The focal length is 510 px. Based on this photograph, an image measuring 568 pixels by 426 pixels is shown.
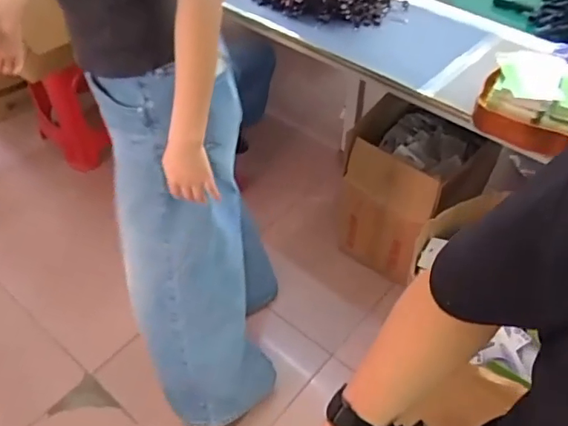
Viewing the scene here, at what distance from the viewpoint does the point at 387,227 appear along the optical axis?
5.163ft

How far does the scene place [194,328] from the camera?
1117mm

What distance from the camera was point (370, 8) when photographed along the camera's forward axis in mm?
1460

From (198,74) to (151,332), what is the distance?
1.946 ft

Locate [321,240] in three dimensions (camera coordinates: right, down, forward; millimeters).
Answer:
(133, 99, 1826)

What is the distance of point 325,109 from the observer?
7.385ft

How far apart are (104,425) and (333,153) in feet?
3.98

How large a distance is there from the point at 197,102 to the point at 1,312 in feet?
4.39

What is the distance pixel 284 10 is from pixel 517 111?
727 mm

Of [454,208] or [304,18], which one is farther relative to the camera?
[304,18]

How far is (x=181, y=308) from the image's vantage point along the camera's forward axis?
1.08 m

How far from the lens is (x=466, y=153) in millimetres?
1619

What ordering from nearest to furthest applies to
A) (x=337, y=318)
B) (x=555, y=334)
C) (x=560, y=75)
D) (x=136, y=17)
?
(x=555, y=334), (x=136, y=17), (x=560, y=75), (x=337, y=318)

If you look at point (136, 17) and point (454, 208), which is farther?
point (454, 208)

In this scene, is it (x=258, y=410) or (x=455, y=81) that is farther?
(x=258, y=410)

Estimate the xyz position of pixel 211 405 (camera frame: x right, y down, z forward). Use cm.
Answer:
(-17.8, 48.0, 128.8)

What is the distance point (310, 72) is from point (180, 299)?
1.27m

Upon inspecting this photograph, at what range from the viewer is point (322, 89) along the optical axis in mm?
2152

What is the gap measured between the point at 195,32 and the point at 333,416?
0.55 metres

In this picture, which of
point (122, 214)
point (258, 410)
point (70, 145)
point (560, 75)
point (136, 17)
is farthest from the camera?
point (70, 145)

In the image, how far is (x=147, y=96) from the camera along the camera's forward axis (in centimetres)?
80.9

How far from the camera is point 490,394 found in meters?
0.95

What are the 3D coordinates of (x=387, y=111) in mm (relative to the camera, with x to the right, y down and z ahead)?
(321, -315, 1578)
